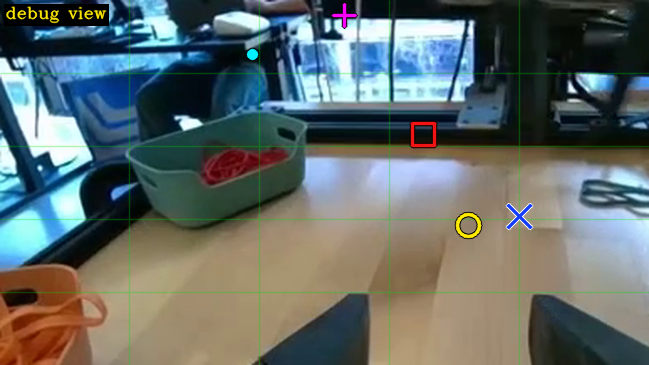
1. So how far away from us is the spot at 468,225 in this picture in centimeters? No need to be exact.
About 44 centimeters from the camera.
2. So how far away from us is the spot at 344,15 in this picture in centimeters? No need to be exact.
Its depth is about 99 centimeters.
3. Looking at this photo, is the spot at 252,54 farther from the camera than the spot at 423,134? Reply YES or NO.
YES
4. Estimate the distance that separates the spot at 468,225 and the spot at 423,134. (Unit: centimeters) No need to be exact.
I'd say 19 centimeters.
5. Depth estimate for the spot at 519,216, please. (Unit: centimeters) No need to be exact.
I'd estimate 44 centimeters.
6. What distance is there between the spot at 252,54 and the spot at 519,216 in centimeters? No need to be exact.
Straight line: 184 centimeters.
